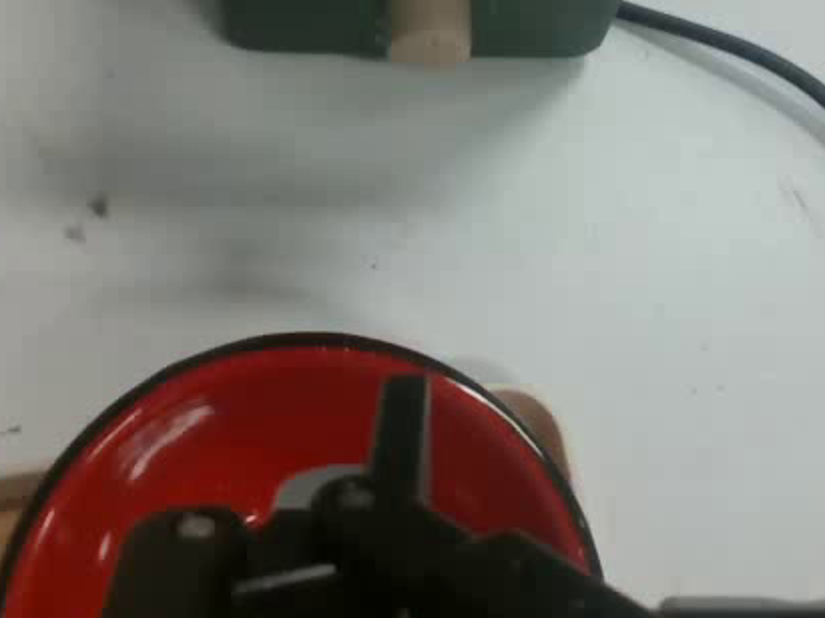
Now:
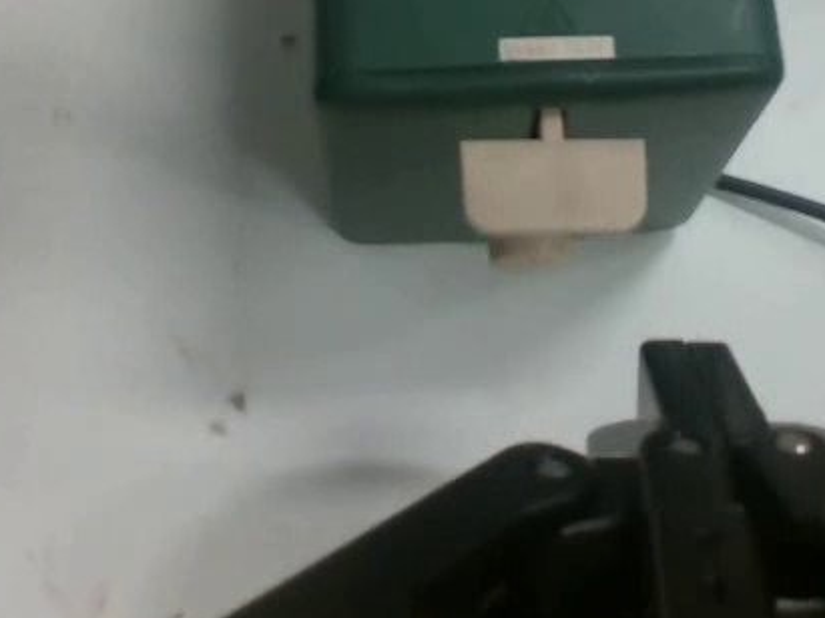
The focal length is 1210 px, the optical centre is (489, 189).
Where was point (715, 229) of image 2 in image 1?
[627, 65]
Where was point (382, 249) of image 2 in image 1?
[271, 60]
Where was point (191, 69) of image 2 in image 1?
out of view
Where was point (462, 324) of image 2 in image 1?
[355, 140]
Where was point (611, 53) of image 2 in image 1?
out of view
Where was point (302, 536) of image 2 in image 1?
[164, 350]
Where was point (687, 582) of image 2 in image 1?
on the gripper
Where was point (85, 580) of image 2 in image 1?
out of view
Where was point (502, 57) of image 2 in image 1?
out of view
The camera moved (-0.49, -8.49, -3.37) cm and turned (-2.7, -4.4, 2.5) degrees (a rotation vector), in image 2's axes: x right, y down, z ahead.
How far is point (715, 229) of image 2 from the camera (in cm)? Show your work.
Same point in image 1: (627, 65)
Lens distortion: small
Corrected for the turn = (627, 65) rotated by (2.7, 4.4, -2.5) degrees = (716, -3)
Disparity in y = -3 - 229 = -232 px
Pixels from centre = -3 - 189 = -192 px
Depth = (focal length * move down - pixels from centre * move ahead) / disparity = (1210 * (-8.49) - (-192) * (-3.37)) / (-232) = (-10272.9 - 647.04) / (-232) = -10919.94 / (-232) = 47.1 cm
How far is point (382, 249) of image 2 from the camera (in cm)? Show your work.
Same point in image 1: (271, 60)
Lens distortion: small
Corrected for the turn = (271, 60) rotated by (2.7, 4.4, -2.5) degrees = (358, 11)
Disparity in y = 11 - 249 = -238 px
Pixels from centre = 11 - 189 = -178 px
Depth = (focal length * move down - pixels from centre * move ahead) / disparity = (1210 * (-8.49) - (-178) * (-3.37)) / (-238) = (-10272.9 - 599.86) / (-238) = -10872.76 / (-238) = 45.7 cm
